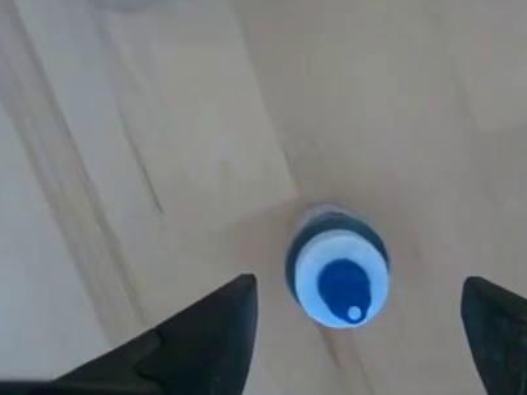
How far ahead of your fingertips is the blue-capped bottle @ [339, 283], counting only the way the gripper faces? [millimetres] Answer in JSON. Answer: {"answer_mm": 16}
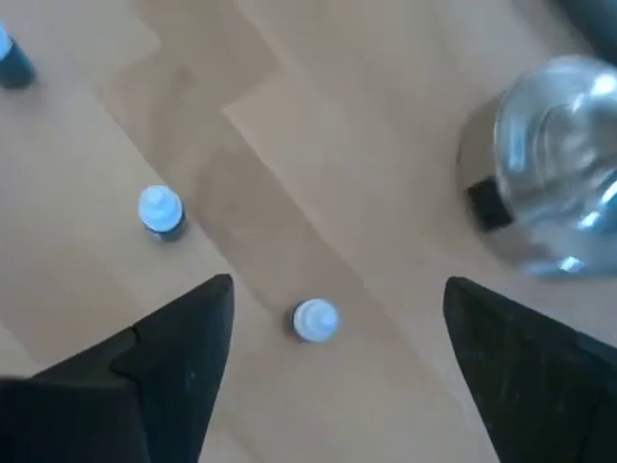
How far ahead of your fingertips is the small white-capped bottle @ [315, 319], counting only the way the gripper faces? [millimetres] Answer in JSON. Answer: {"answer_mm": 58}
